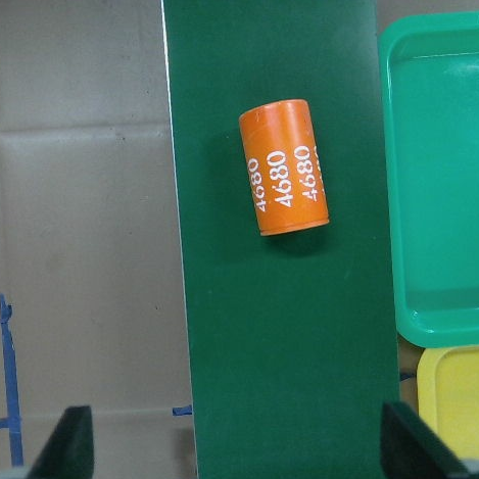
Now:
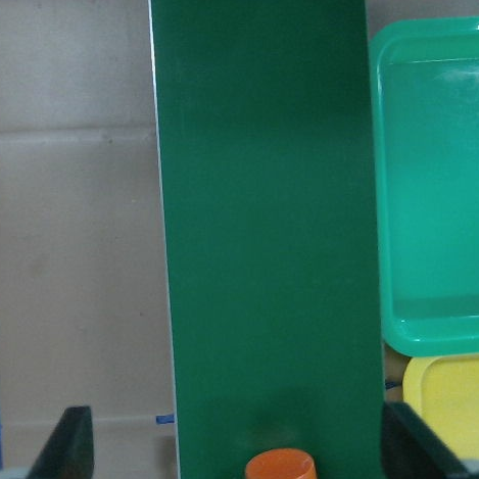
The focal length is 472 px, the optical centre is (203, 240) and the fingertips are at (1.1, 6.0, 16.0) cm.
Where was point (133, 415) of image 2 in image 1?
[149, 407]
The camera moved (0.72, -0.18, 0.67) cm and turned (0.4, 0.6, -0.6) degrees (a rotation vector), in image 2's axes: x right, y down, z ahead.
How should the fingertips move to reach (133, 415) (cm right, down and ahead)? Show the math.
Match in image 1: (149, 407)
Lens distortion: small
Without the rotation = (149, 407) rotated by (-0.4, -0.6, 0.6) degrees = (142, 410)
Disparity in x = 142 - 133 = 9 px, too small to triangulate
Estimated depth ~ 40.3 cm
Right of the camera = (x - centre x) * depth / focal length = (133 - 203) * 40.3 / 472 = -6.0 cm
Down from the camera = (y - centre y) * depth / focal length = (415 - 240) * 40.3 / 472 = 14.9 cm
Offset = (right, down, depth) - fingertips = (-6.0, 14.9, 40.3) - (1.1, 6.0, 16.0) = (-7.1, 8.9, 24.3) cm
Between the fingers? no
